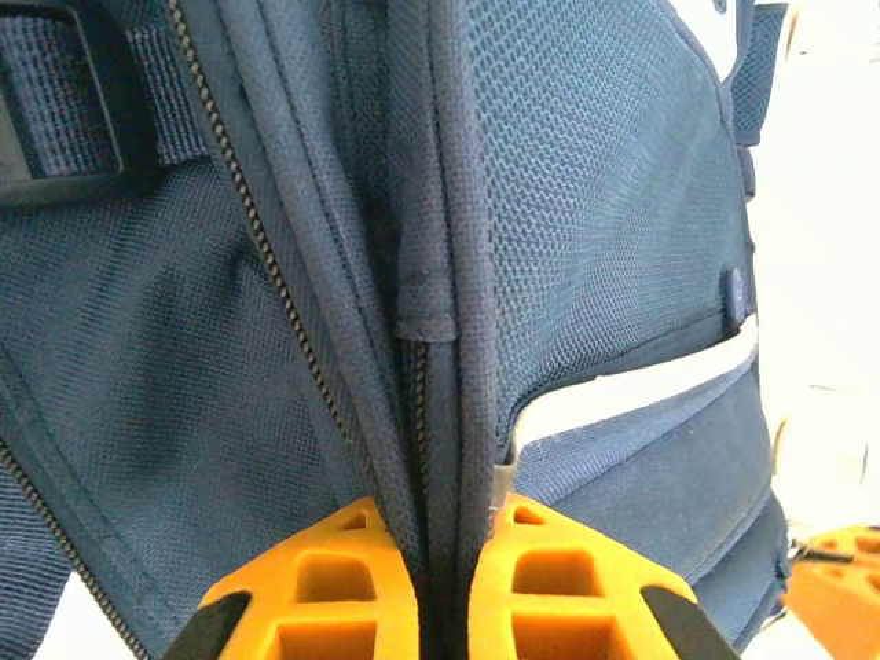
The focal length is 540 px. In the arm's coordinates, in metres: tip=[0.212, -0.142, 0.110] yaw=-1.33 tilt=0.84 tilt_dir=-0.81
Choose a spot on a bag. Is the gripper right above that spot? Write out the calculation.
Bag: pixel (337, 250)
Spot straight below the gripper: (261, 444)
Error right in the image ~ -0.024 m (measured in the arm's xy plane; from this camera angle, the point appears right of the landing spot)
Error up in the image ~ 0.046 m
Image right, in the arm's axes = (cos(yaw), sin(yaw)) = (cos(-1.33), sin(-1.33)) = (0.238, -0.971)
Image up, in the arm's axes = (-sin(yaw), cos(yaw)) = (0.971, 0.238)
Move = error right * image right + error up * image up = -0.024 * (0.238, -0.971) + 0.046 * (0.971, 0.238) = (0.039, 0.034) m
Goal = tip + move = (0.212, -0.142) + (0.039, 0.034) = (0.251, -0.108) m
Length of the move = sqrt(0.039**2 + 0.034**2) = 0.052 m
Lined up (within 0.02 m)? 0.052 >= 0.02, so no
